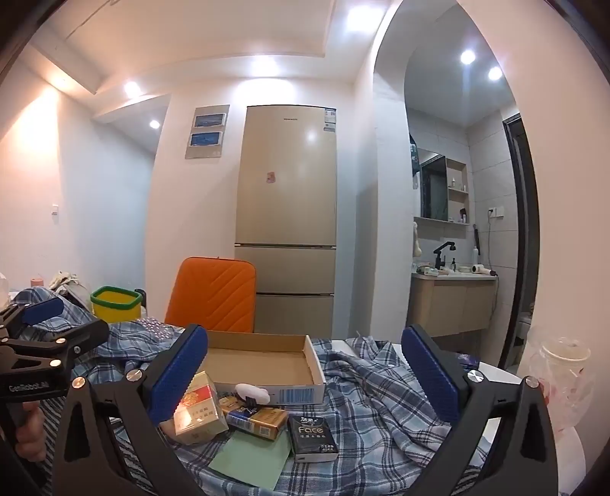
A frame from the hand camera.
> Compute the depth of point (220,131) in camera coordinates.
160.8 centimeters.
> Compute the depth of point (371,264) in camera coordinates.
136.5 centimeters.
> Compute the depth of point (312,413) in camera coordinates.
25.8 centimeters.
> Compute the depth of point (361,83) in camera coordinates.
144.7 centimeters.
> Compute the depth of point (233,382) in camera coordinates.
33.8 centimeters.
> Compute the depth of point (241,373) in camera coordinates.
37.0 centimeters.
